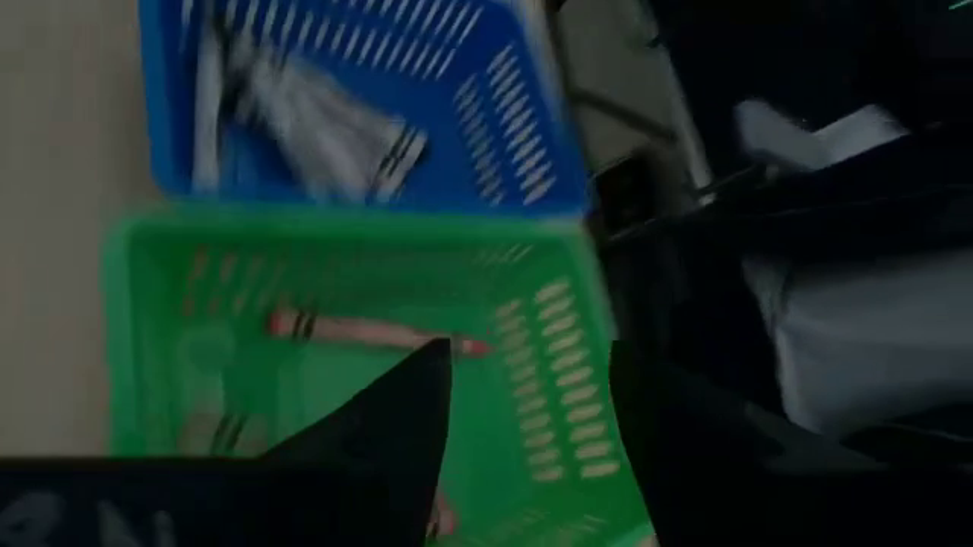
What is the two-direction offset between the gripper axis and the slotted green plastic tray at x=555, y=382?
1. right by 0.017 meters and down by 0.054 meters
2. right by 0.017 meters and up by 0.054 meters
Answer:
1
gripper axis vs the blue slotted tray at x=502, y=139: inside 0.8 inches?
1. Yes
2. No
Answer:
2
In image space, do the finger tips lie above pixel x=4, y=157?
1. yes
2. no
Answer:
2
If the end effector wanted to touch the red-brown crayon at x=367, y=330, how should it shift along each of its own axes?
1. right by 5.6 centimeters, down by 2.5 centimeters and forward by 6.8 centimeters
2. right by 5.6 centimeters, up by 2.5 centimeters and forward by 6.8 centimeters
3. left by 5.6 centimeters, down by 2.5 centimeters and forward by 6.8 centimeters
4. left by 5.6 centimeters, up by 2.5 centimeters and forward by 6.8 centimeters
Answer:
3
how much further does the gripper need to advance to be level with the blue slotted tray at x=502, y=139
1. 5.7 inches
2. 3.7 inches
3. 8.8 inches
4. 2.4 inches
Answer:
1
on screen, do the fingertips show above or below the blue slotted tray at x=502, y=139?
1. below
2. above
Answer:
1
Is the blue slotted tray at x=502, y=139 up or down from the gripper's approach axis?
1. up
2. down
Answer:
1
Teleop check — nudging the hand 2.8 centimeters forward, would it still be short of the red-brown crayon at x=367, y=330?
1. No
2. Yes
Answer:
2
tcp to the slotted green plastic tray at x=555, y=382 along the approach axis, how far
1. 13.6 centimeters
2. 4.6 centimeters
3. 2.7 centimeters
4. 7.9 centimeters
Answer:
4
